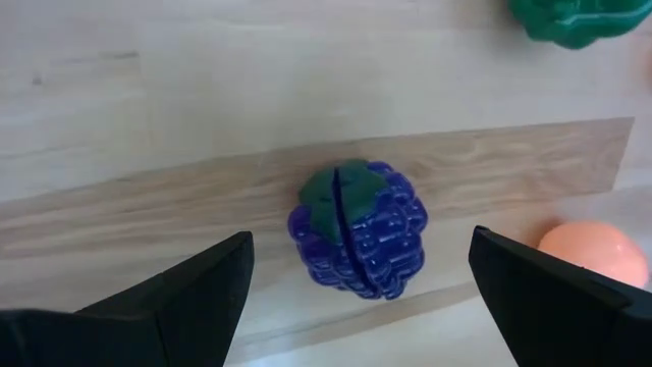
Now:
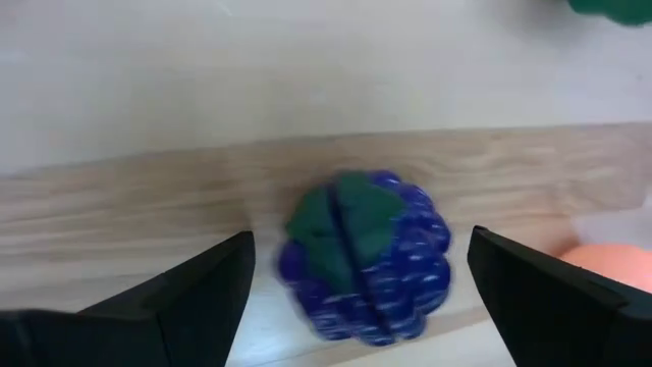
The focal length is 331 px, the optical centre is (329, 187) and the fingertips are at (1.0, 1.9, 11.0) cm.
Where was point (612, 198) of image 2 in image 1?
[584, 184]
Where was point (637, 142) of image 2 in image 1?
[599, 136]
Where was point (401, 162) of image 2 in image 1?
[407, 159]
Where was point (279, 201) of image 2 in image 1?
[292, 195]
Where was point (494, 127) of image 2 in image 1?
[477, 129]
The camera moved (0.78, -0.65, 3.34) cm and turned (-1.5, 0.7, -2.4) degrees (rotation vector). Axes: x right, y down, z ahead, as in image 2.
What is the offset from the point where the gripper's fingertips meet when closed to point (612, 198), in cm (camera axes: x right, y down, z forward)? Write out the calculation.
Match in image 1: (584, 184)
Lens distortion: small
Corrected for the turn = (584, 184) rotated by (1.5, -0.7, 2.4) degrees = (578, 186)
Shift in x = 578 - 612 = -34 px
Pixels from centre = 578 - 329 = 249 px
Depth = (focal length * move right - pixels from centre * move ahead) / shift = (331 * 0.78 - 249 * 3.34) / (-34) = (258.18 - 831.66) / (-34) = -573.48 / (-34) = 16.9 cm
Right of the camera: about 14.7 cm
Down from the camera: about 0.6 cm
From the fingertips = (right, down, depth) - fingertips = (14.7, 0.6, 16.9) - (1.0, 1.9, 11.0) = (13.7, -1.3, 5.9) cm
Is that point where the fingertips would close? no
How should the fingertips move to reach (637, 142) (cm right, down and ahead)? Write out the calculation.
Match in image 1: (599, 136)
Lens distortion: small
Corrected for the turn = (599, 136) rotated by (1.5, -0.7, 2.4) degrees = (595, 139)
Shift in x = 595 - 637 = -42 px
Pixels from centre = 595 - 329 = 266 px
Depth = (focal length * move right - pixels from centre * move ahead) / shift = (331 * 0.78 - 266 * 3.34) / (-42) = (258.18 - 888.44) / (-42) = -630.26 / (-42) = 15.0 cm
Right of the camera: about 14.1 cm
Down from the camera: about -2.1 cm
From the fingertips = (right, down, depth) - fingertips = (14.1, -2.1, 15.0) - (1.0, 1.9, 11.0) = (13.1, -4.0, 4.0) cm
Is that point where the fingertips would close? no
